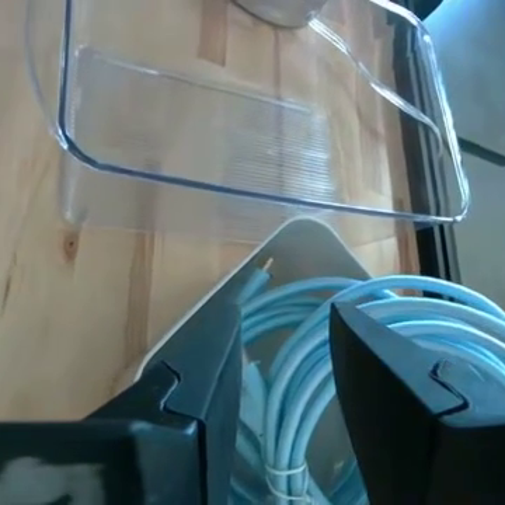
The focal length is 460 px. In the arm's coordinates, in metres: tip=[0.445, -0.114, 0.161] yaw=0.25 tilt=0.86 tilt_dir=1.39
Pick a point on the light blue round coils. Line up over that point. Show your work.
Light blue round coils: at (439, 326)
Spot straight below the gripper: (137, 392)
Offset right in the image ≈ 0.106 m
Offset up in the image ≈ 0.023 m
Image right, in the arm's axes = (cos(yaw), sin(yaw)) = (cos(0.25), sin(0.25)) = (0.969, 0.247)
Image up, in the arm's axes = (-sin(yaw), cos(yaw)) = (-0.247, 0.969)
Move = offset right × image right + offset up × image up = 0.106 × (0.969, 0.247) + 0.023 × (-0.247, 0.969) = (0.097, 0.048) m
Goal = tip + move = (0.445, -0.114) + (0.097, 0.048) = (0.542, -0.066) m
Length of the move = √(0.097² + 0.048²) = 0.108 m
Lined up before the move (within 0.02 m)? 0.108 ≥ 0.02, so no
